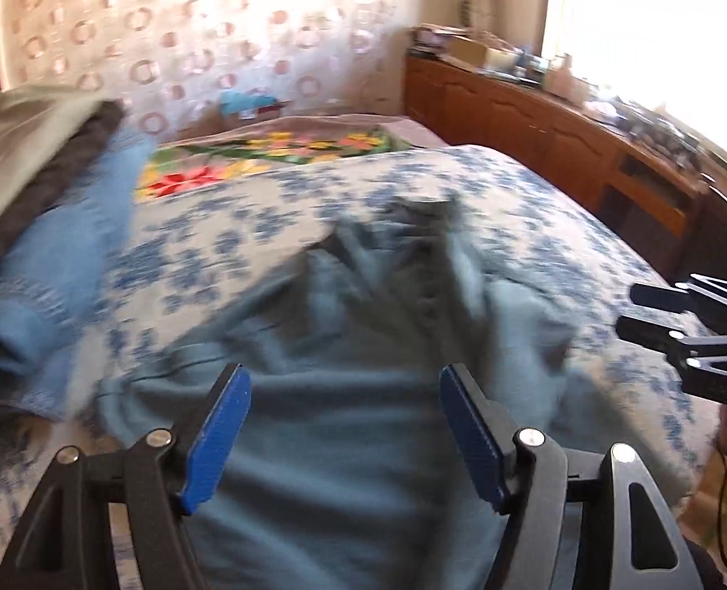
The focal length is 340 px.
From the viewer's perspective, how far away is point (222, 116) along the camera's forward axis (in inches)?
62.65

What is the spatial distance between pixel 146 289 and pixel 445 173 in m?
0.333

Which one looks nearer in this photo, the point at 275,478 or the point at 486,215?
the point at 275,478

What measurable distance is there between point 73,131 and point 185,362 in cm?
18.5

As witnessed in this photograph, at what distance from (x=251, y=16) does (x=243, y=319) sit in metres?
1.925

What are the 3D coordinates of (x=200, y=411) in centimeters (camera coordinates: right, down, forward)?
(-4.3, 3.1, 8.0)

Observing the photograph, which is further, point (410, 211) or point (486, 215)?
point (486, 215)

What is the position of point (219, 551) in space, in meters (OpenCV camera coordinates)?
(-0.058, 0.108, 0.103)

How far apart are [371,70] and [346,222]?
79.16 inches

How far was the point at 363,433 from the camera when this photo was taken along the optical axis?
0.158 metres

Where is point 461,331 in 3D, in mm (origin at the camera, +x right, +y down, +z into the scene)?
(57, 21, 193)

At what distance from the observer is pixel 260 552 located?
0.350 feet

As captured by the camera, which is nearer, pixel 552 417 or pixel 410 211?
pixel 552 417

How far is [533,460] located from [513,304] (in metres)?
0.137

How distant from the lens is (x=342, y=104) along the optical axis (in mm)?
1862

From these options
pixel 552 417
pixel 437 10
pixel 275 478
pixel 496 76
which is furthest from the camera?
pixel 437 10

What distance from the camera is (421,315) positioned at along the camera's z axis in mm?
211

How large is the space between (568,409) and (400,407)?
0.338ft

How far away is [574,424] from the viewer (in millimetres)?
161

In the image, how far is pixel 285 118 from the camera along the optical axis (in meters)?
1.161

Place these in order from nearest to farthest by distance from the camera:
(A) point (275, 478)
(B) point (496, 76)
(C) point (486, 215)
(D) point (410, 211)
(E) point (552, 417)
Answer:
1. (A) point (275, 478)
2. (E) point (552, 417)
3. (D) point (410, 211)
4. (C) point (486, 215)
5. (B) point (496, 76)

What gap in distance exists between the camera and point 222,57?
140.5cm

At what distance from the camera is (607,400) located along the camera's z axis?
17.4 cm
